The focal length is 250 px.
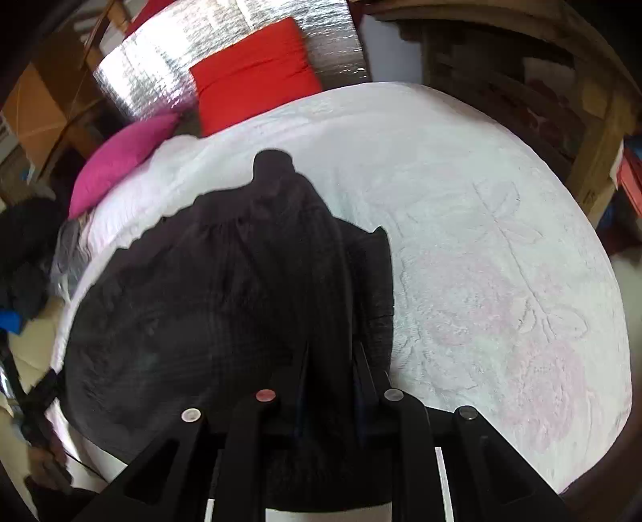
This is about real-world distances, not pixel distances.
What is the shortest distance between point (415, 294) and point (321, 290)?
76 mm

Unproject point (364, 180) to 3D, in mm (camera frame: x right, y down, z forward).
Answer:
(44, -114, 259)

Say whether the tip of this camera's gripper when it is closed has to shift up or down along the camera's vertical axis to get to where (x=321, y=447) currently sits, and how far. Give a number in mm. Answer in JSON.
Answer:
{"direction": "down", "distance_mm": 57}

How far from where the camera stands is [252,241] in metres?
0.192

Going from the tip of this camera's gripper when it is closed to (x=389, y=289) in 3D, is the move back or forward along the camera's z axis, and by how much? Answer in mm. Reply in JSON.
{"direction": "forward", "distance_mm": 35}

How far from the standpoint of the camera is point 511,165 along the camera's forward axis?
0.715 feet

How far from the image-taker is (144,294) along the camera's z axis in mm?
185

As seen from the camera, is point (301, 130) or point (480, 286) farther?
point (301, 130)

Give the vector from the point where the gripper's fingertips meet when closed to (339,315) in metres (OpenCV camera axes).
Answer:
(0.007, -0.017, 0.017)

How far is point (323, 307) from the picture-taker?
150mm

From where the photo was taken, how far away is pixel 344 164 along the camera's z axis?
284 mm

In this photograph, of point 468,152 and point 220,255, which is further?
point 468,152

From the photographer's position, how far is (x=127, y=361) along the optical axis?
15.0 centimetres

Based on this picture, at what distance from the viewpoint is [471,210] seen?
0.666 feet

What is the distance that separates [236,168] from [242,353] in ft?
1.082

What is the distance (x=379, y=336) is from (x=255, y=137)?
17.19 inches

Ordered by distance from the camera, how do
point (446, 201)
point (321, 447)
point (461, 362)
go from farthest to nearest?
1. point (446, 201)
2. point (461, 362)
3. point (321, 447)

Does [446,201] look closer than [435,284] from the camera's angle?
No

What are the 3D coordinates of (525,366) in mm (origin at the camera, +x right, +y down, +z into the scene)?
(145, 61, 127)

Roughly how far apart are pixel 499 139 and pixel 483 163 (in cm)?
8.7

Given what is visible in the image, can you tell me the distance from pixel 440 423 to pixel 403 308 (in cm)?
11.9

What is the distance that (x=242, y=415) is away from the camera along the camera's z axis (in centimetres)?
6.4

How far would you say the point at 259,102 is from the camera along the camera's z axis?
0.536 metres

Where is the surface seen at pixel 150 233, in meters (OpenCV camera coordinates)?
(-0.233, -0.066, 0.263)

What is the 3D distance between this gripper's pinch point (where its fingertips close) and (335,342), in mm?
11

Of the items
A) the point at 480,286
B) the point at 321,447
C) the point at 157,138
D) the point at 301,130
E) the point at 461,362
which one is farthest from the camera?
the point at 157,138

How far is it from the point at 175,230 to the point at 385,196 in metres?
0.230
